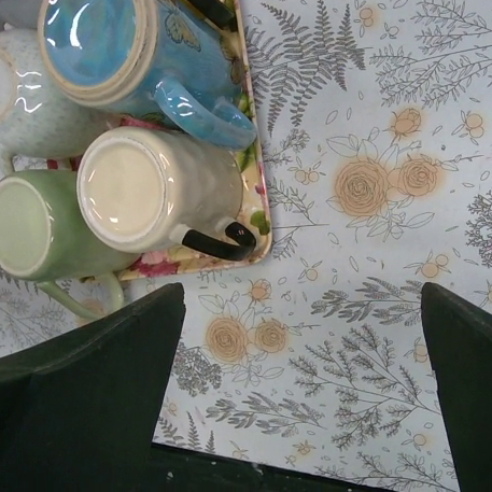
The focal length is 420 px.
<question>Tell the distance of the fingers tips to the green mug @ (40, 239). Measure in cm.</question>
<answer>23.4</answer>
<question>How far do I shift left or right to line up with the speckled white mug @ (28, 117)? Measure in cm.</question>
<answer>left by 19.8</answer>
<question>How far forward until the jaws are level with the speckled white mug @ (28, 117)? Measure in cm.</question>
<answer>17.7</answer>
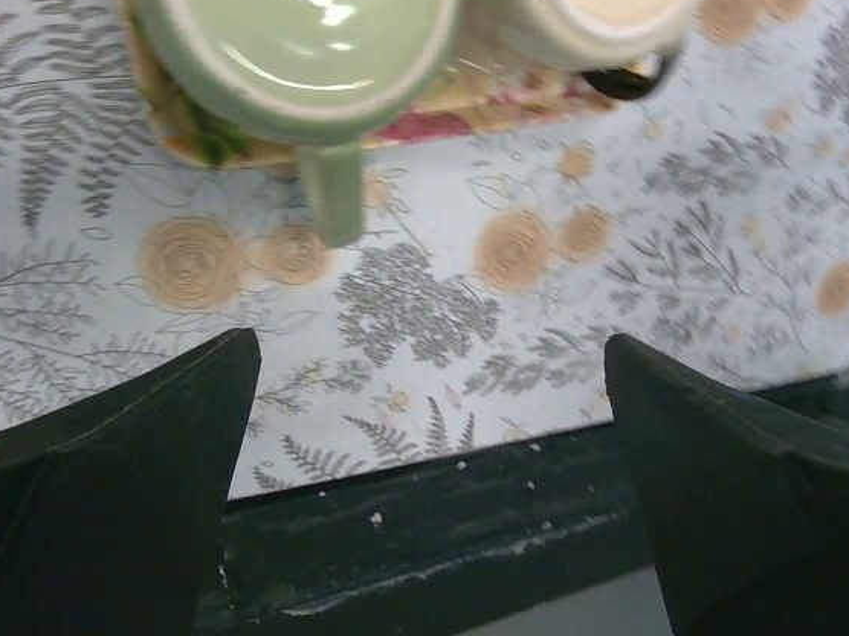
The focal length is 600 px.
<question>Tell the distance of the fingers tips to the green mug @ (303, 22). Measure in cm.</question>
<answer>8.5</answer>
<question>How far do I shift left or right to line up with the floral tray @ (489, 90)? Measure in cm.</question>
<answer>right by 2.4</answer>
<question>How far forward until the jaws are level with the floral tray @ (489, 90)? Measure in cm.</question>
<answer>15.0</answer>
